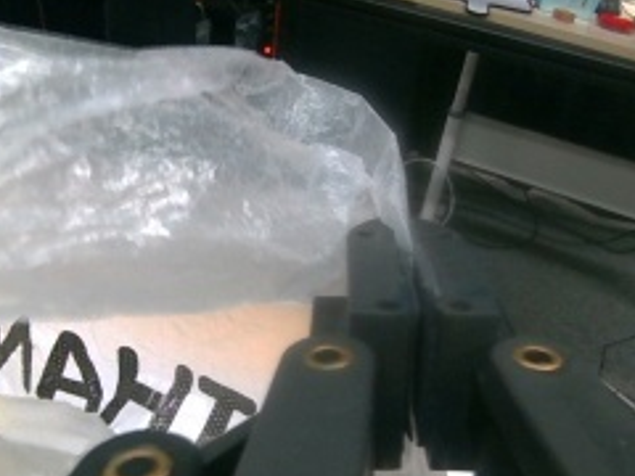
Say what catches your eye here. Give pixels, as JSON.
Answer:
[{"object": "film", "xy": [59, 173]}]

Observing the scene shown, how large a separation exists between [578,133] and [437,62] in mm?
418

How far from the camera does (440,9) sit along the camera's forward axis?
1002 millimetres

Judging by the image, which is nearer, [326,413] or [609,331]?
[326,413]

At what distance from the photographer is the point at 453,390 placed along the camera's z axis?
0.080 meters

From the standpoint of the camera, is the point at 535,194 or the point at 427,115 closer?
the point at 427,115

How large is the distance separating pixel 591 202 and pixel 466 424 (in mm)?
1624

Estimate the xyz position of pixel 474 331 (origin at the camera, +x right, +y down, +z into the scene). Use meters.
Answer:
(0.022, 0.013, 0.079)

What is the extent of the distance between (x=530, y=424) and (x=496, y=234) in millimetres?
1812

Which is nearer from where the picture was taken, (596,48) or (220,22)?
(596,48)

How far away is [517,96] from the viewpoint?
1.485 meters

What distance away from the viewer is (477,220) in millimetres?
1827

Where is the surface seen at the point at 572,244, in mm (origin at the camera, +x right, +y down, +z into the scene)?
(819, 21, 1791)

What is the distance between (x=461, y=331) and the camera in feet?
0.258

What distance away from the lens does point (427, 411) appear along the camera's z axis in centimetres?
8.2

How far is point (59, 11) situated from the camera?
4.259ft

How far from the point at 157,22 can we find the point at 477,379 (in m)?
1.501

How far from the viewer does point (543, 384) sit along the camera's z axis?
2.61 inches
